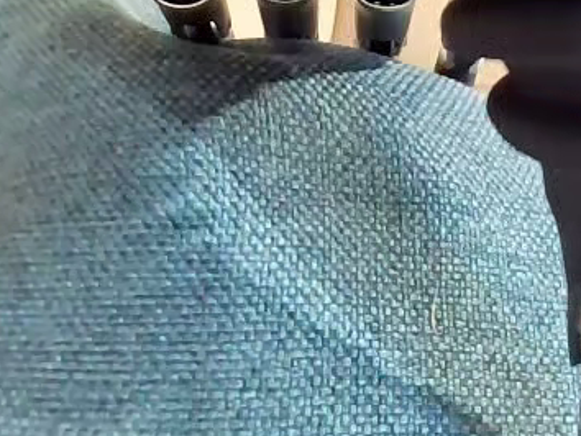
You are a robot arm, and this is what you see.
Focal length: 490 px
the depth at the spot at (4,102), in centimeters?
16.5
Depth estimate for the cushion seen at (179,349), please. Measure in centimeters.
12.2
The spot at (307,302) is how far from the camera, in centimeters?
12.4
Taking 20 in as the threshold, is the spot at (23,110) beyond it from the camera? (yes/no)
No.
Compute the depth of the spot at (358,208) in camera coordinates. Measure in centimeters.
13.2
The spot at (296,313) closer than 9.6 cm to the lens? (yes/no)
No.
